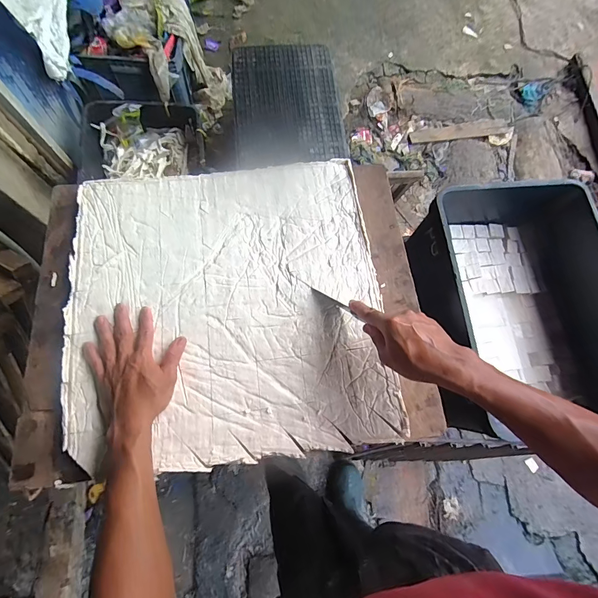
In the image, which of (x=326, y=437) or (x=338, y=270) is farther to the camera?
(x=338, y=270)

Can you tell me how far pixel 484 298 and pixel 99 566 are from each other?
3.503 ft

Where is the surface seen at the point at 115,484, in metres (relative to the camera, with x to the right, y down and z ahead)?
(-0.210, 0.213, 0.391)

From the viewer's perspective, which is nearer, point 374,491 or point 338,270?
point 338,270

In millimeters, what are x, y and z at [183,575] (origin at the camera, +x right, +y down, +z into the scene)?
(-389, 932, 1147)

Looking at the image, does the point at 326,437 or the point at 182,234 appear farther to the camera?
the point at 182,234

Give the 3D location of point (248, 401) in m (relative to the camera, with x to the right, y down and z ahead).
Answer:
(-0.073, 0.149, 0.497)

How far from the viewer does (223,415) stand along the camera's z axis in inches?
19.21

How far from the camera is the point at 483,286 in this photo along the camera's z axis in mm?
1044

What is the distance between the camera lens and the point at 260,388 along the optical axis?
0.50 metres

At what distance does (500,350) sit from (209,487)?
1.08 metres

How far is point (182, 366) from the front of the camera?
50.8 cm

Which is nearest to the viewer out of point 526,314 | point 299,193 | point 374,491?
point 299,193

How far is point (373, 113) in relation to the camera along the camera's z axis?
5.787 feet

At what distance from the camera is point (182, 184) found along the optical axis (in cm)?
60.9

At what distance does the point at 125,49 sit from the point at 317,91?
806mm

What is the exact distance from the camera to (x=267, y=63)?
137.7 cm

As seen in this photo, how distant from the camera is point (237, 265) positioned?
566mm

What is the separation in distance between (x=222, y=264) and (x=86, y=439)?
314 millimetres

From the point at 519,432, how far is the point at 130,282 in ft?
1.85

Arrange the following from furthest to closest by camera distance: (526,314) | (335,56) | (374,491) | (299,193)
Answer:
(335,56)
(374,491)
(526,314)
(299,193)

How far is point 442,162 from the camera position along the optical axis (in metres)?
1.73

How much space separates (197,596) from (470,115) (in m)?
2.43
